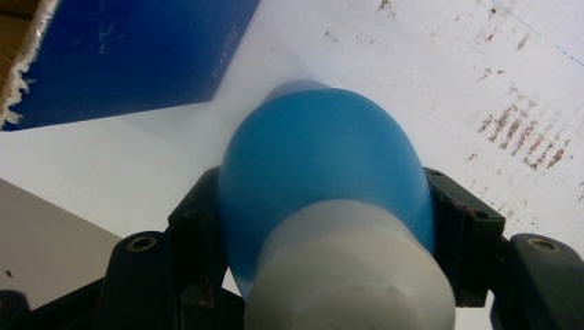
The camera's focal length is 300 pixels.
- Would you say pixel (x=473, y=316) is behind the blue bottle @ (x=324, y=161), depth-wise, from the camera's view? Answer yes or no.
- yes
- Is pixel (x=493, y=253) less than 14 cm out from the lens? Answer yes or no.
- yes
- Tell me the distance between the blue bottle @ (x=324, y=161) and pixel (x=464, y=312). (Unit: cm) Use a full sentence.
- The vector from the blue bottle @ (x=324, y=161) to pixel (x=464, y=312) has a length of 28.6 cm.
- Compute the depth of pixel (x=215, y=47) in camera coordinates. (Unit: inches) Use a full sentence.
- The z-distance from the camera to pixel (x=215, y=47) is 6.3 in.
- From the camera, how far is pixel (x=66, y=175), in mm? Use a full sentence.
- From the lens, pixel (x=66, y=175) is about 236 mm away.
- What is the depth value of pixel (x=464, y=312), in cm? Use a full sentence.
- Pixel (x=464, y=312) has a depth from the camera of 27.5 cm.
